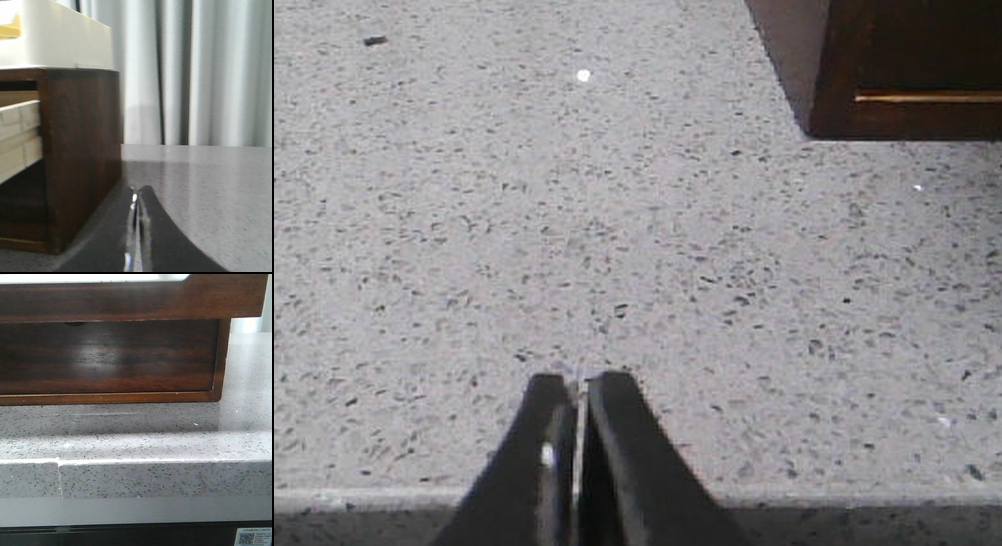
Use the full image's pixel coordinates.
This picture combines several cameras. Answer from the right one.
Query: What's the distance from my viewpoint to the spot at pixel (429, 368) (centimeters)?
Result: 18.7 centimeters
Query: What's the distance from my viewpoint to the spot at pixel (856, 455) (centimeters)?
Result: 17.7 centimeters
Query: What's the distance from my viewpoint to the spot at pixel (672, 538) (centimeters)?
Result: 7.9 centimeters
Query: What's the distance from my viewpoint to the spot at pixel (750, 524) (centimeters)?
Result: 16.9 centimeters
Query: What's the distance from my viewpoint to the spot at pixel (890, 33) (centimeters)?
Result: 24.1 centimeters
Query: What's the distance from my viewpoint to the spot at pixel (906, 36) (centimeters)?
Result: 24.2 centimeters
